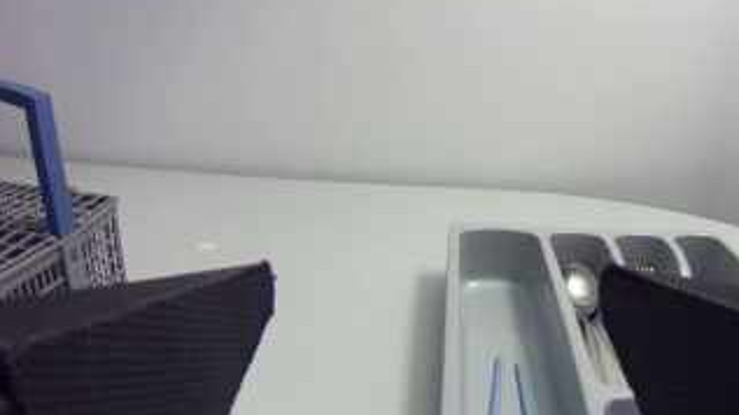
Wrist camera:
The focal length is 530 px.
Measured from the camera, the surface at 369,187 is 79.5 cm away.
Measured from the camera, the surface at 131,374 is 6.2 cm away.
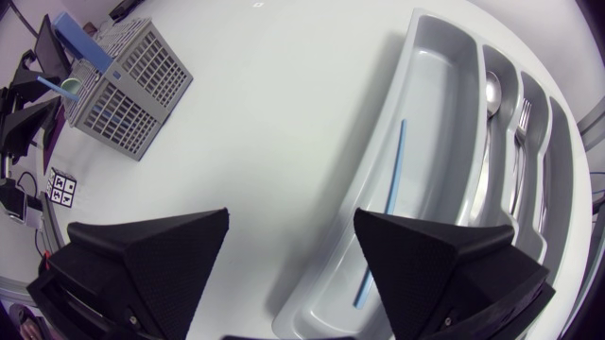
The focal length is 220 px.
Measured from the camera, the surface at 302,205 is 18.5 cm away.
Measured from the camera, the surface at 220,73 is 26.3 cm away.
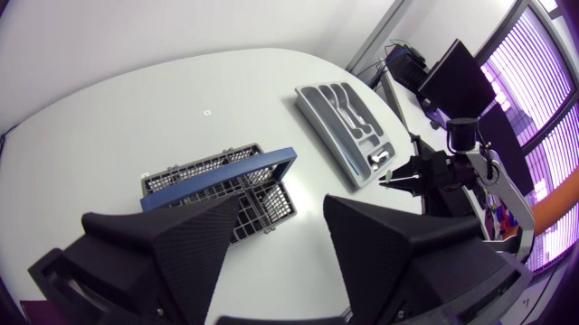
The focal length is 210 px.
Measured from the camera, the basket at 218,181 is 20.8 cm away.
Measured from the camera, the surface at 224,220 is 8.6 cm away.
